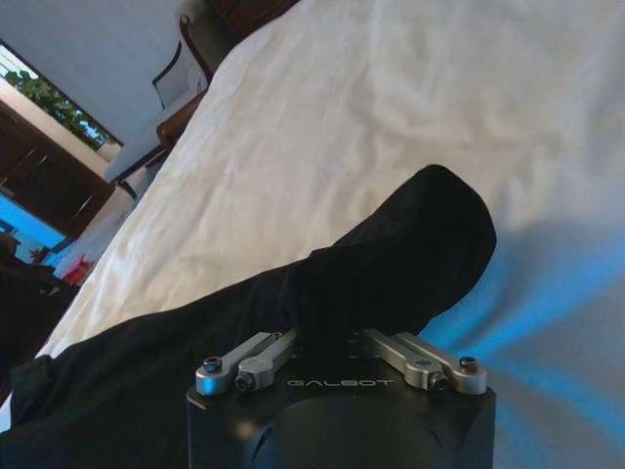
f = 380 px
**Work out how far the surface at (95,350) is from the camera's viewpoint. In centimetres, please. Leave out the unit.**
43.1

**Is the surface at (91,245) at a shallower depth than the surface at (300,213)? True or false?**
false

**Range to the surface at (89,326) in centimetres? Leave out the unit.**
58.4

